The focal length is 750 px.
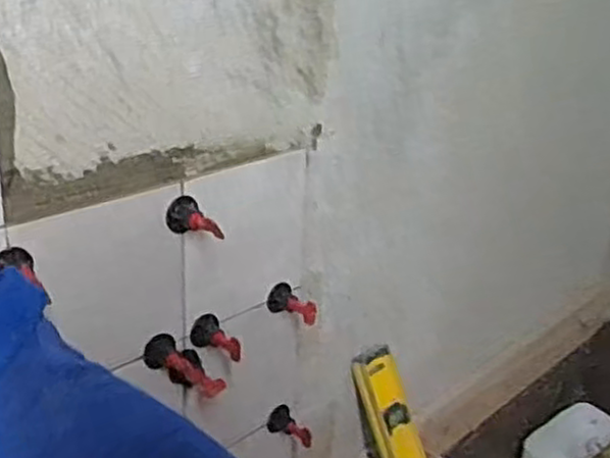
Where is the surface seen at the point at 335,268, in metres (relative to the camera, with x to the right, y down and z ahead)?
(0.034, 0.045, 0.850)

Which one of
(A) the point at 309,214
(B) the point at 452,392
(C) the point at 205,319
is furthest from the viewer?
(B) the point at 452,392

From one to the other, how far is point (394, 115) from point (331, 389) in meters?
0.34

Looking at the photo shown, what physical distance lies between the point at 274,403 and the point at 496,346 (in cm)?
58.7

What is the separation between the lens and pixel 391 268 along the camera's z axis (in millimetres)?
976

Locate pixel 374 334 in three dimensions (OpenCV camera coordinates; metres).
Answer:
(0.089, 0.134, 0.968)

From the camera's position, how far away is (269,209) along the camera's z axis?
708 mm

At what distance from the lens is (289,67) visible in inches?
27.21

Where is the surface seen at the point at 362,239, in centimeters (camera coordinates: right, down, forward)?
(6.7, 1.2, 87.6)

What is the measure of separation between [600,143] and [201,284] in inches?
37.74

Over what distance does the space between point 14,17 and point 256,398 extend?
46.1 centimetres

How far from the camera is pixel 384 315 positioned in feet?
3.21

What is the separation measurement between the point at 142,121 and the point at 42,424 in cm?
32.8

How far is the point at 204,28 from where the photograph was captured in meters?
0.61

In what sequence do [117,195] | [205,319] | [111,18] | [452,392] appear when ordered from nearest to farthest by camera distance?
[111,18] → [117,195] → [205,319] → [452,392]

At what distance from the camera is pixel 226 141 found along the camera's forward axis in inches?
26.20

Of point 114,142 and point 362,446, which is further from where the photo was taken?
point 362,446

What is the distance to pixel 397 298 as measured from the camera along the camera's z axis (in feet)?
3.33

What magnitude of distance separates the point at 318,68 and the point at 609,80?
2.374 feet

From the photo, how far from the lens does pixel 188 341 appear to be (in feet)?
2.23

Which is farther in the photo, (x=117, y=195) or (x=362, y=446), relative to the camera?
(x=362, y=446)

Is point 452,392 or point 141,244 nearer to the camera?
point 141,244

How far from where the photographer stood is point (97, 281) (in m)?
0.61
